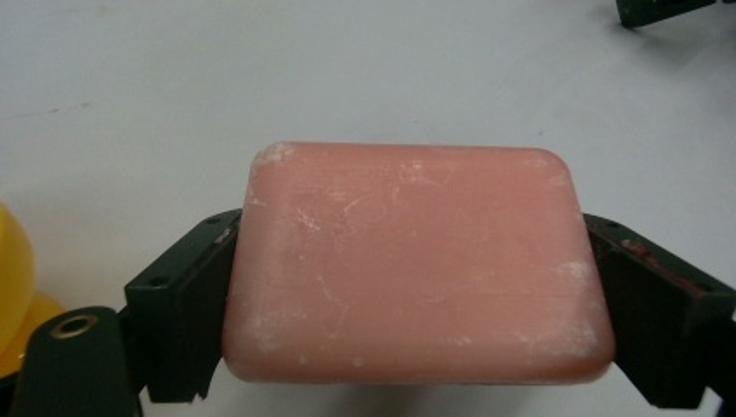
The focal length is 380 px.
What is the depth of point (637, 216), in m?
0.16
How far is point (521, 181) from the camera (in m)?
0.08
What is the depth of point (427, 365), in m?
0.07
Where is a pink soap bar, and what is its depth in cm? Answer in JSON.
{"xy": [415, 273], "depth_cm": 7.2}
